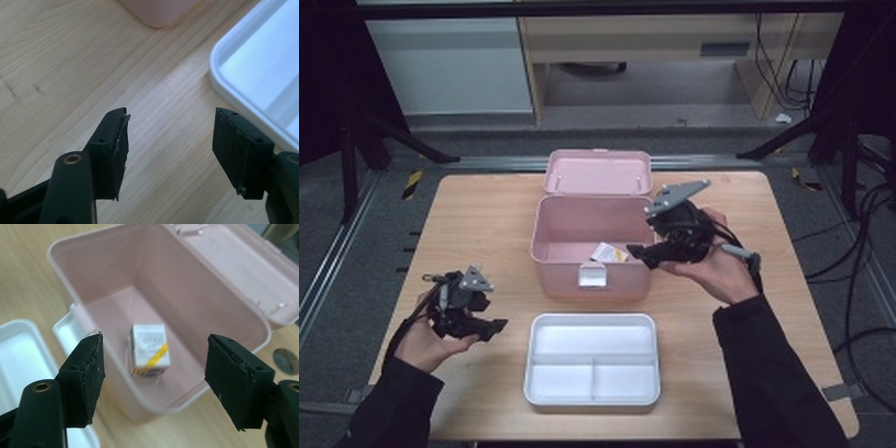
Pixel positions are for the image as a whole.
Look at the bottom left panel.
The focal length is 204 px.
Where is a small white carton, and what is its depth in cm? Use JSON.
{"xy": [149, 351], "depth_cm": 26.1}
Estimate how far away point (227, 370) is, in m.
0.083
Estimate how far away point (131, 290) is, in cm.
36.8
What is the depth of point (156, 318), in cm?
34.4
